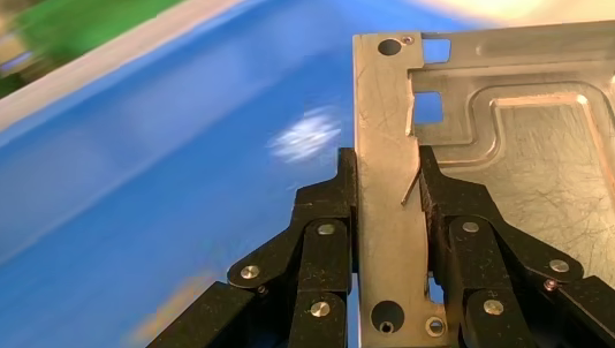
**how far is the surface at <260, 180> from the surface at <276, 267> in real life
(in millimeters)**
That's roughly 233 millimeters.

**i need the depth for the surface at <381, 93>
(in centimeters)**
Around 17.2 centimeters.

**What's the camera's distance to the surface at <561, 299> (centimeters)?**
Approximately 9.7 centimeters.

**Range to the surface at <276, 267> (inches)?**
Estimated at 4.4 inches.

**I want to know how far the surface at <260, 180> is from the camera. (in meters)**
The surface at <260, 180> sits about 0.344 meters away.

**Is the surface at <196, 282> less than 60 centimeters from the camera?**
yes

